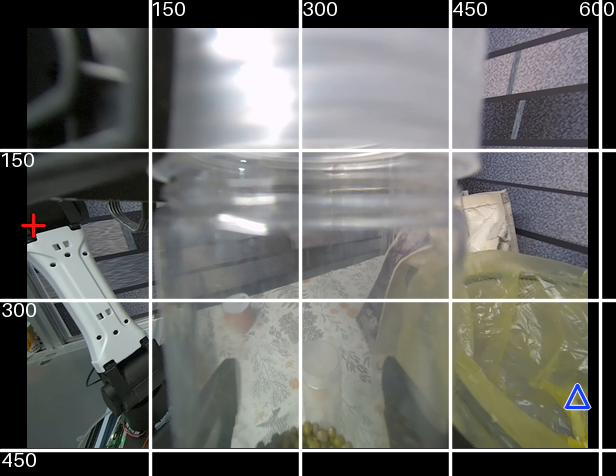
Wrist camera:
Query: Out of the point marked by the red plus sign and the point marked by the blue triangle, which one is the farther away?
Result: the point marked by the red plus sign
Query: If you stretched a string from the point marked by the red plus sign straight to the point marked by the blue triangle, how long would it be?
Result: 62.7 cm
